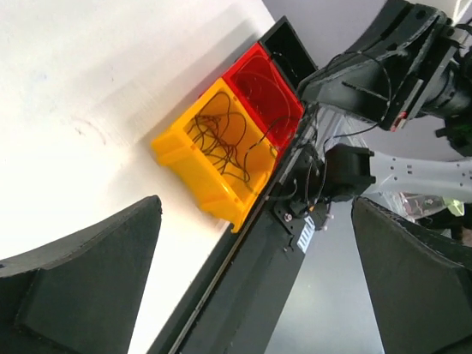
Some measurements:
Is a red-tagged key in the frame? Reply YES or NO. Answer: NO.
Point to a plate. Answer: No plate in view, so I can't say.
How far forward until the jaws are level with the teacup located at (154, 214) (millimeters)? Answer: This photo doesn't show any teacup.
